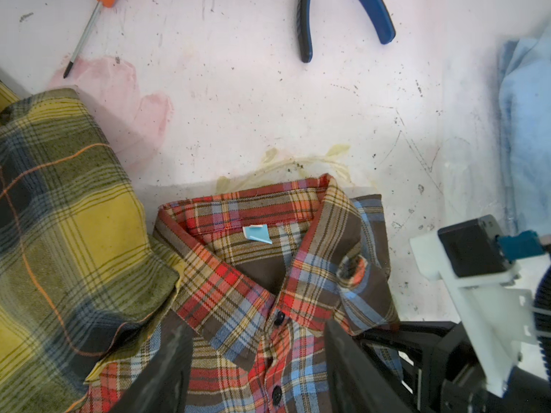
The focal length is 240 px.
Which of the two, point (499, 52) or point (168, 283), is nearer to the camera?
point (168, 283)

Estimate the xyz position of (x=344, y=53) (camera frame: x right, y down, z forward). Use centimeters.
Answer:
(7.6, -15.9, 27.1)

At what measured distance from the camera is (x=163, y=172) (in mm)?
224

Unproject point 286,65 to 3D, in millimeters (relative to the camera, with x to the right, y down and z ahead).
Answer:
(11, -139, 255)

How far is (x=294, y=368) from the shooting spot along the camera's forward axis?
0.748ft

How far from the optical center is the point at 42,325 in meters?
0.153

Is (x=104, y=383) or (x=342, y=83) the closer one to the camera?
(x=104, y=383)

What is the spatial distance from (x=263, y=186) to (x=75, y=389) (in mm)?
194

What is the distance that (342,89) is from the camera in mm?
269

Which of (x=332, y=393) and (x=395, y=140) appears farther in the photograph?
(x=395, y=140)

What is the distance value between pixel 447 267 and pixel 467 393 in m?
0.064

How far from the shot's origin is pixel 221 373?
215 millimetres

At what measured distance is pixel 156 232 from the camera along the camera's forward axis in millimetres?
197

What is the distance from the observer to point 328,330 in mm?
93

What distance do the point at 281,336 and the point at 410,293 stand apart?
0.515 ft

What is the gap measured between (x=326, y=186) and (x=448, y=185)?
0.550ft

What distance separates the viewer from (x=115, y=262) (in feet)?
0.539
